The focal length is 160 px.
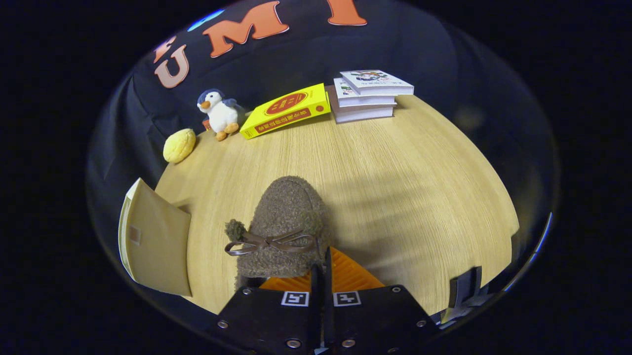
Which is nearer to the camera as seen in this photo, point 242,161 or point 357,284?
point 357,284

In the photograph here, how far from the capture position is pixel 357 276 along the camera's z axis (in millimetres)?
95

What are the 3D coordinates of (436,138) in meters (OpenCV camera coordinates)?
(0.262, -0.117, 0.284)

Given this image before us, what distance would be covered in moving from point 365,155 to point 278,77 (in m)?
0.539

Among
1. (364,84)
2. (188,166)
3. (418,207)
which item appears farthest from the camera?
(188,166)

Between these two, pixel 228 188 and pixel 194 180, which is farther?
pixel 194 180

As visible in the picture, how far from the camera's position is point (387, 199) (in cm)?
23.4

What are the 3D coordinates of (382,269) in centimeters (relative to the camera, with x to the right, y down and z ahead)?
(8.0, 12.8, 17.1)

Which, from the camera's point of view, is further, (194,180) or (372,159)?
(194,180)

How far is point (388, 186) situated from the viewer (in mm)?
247

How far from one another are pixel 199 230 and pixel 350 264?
0.333 metres

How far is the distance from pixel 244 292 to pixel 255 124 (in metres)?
0.428

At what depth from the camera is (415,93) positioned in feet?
1.683

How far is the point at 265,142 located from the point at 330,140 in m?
0.170

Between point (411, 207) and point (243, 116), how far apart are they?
596 mm

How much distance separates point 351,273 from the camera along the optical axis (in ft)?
0.325

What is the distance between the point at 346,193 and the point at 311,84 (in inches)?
21.85

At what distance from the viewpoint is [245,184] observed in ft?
1.043

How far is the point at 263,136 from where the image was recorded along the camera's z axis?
408 millimetres

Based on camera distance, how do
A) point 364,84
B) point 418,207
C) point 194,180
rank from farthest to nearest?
1. point 194,180
2. point 364,84
3. point 418,207

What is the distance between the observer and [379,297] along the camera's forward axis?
2.40 inches

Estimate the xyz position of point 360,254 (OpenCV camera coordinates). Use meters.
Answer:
(0.053, 0.108, 0.192)

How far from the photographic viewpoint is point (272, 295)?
0.065 metres
